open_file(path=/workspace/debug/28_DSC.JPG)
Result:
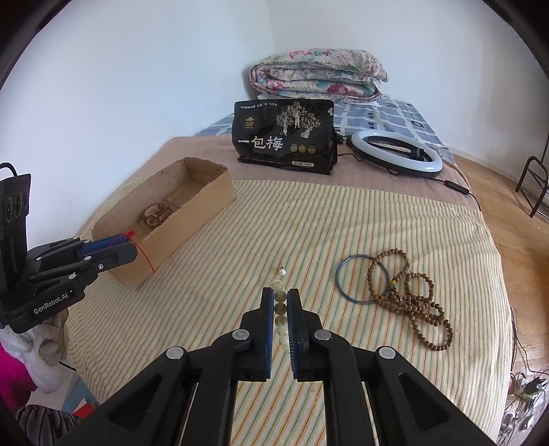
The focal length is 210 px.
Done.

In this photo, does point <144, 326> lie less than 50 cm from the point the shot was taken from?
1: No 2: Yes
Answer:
2: Yes
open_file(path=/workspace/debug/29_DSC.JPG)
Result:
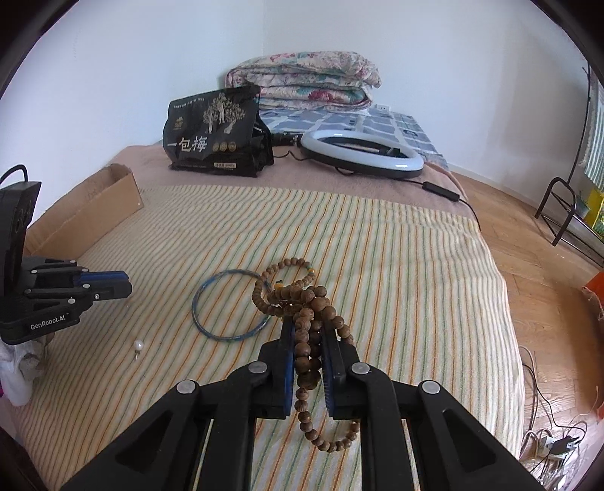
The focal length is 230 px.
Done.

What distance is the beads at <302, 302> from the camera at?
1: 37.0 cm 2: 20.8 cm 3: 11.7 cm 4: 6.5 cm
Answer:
3: 11.7 cm
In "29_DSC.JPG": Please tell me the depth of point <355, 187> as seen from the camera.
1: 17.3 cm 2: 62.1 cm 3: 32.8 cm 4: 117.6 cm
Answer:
3: 32.8 cm
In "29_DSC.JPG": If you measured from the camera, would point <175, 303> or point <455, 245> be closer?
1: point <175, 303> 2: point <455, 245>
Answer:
1: point <175, 303>
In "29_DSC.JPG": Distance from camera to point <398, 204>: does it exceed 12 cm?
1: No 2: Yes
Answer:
2: Yes
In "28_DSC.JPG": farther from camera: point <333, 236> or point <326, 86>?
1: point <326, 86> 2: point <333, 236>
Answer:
1: point <326, 86>
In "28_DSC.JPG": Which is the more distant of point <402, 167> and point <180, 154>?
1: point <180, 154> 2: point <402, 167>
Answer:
1: point <180, 154>
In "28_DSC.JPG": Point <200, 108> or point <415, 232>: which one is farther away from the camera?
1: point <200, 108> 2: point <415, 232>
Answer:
1: point <200, 108>
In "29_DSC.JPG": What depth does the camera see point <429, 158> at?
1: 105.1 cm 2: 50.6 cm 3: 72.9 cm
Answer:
2: 50.6 cm
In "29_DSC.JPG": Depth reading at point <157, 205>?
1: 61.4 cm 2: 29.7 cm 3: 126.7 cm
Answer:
2: 29.7 cm
